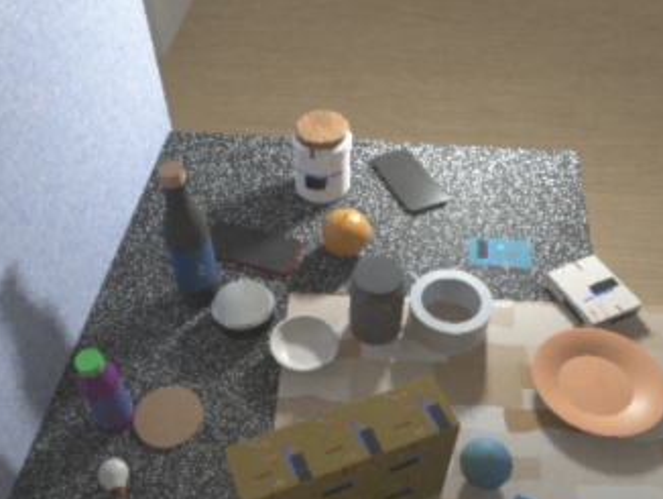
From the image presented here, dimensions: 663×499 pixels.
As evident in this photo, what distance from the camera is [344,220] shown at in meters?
0.98

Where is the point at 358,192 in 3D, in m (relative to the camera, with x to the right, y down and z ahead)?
(0.042, -0.090, 1.113)

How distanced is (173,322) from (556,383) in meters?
0.50

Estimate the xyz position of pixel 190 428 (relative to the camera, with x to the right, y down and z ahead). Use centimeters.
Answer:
(-17.4, 22.2, 81.9)

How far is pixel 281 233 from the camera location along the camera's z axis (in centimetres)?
105.3

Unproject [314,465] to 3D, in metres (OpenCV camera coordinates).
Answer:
(-0.016, 0.199, 0.620)

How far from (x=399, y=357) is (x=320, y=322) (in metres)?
0.11

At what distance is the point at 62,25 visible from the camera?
82.1 cm

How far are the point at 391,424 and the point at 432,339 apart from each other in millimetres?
249

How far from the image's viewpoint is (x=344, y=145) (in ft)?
3.39

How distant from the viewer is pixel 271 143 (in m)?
1.20

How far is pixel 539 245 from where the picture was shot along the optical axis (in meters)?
1.03

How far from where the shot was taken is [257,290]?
3.051 ft

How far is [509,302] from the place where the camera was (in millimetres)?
955

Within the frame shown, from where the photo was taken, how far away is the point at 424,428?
64.7 centimetres
